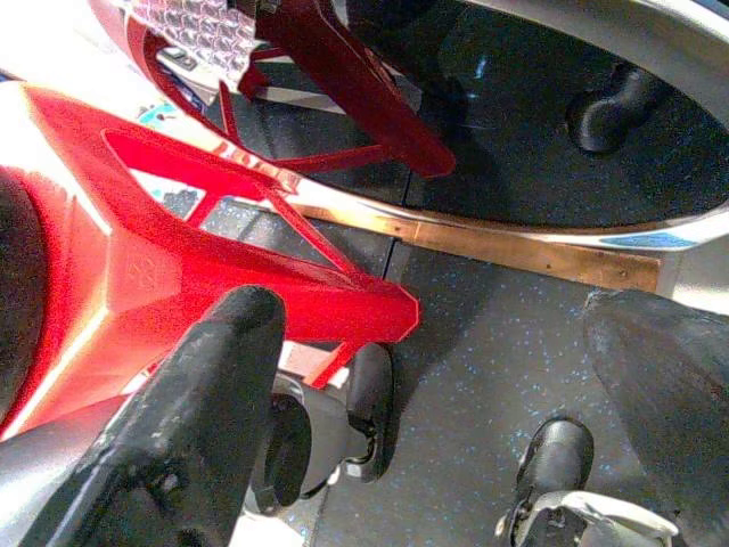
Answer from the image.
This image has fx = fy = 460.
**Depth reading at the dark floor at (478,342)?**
629 millimetres

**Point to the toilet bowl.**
This photo doesn't show any toilet bowl.

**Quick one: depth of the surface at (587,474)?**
557 millimetres

